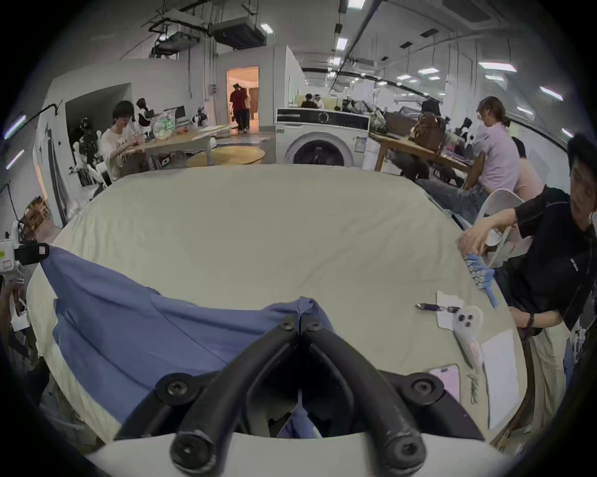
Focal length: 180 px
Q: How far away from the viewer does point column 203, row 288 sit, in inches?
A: It's 11.5 inches away.
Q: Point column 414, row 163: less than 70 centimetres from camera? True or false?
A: false
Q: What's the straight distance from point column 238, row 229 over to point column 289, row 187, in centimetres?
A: They're about 28.0 centimetres apart.
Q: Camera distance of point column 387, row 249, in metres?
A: Around 0.389 metres.
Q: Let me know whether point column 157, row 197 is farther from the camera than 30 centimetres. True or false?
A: true
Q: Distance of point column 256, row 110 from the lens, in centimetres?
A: About 472.5 centimetres.
